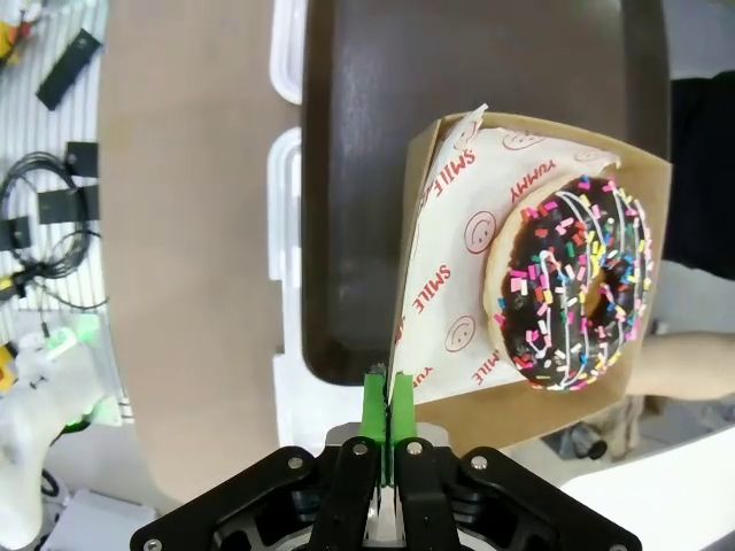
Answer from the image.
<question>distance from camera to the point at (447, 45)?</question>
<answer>11.1 in</answer>
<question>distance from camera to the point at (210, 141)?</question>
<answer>18.2 in</answer>
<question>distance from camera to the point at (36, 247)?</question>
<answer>23.7 in</answer>
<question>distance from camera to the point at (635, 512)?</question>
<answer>29.0 in</answer>
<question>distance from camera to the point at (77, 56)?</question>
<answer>20.3 in</answer>
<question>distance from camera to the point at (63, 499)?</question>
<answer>64.9 in</answer>
